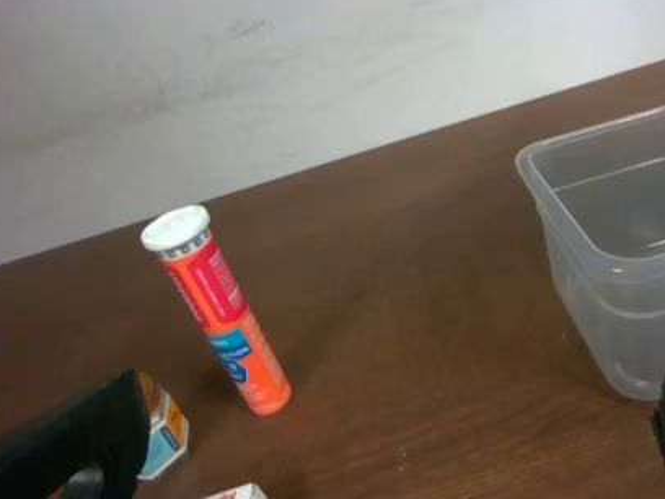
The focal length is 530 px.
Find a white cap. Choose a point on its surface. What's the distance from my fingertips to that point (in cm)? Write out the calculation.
Where the fingertips would meet: at (401, 394), depth ~ 9.5 cm
White cap: at (176, 229), depth ~ 26.1 cm
Forward = object depth - fingertip depth = 26.1 - 9.5 = 16.6 cm
Right of the fingertips ~ -11.3 cm
Down from the fingertips ~ -2.3 cm
Distance = sqrt(forward**2 + right**2 + down**2) = sqrt(16.6**2 + (-11.3)**2 + (-2.3)**2) = 20.2 cm
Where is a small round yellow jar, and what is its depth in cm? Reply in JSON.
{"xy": [163, 421], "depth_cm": 29.4}
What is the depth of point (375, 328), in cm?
36.6
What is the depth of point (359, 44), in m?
0.580
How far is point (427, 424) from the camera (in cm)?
29.0
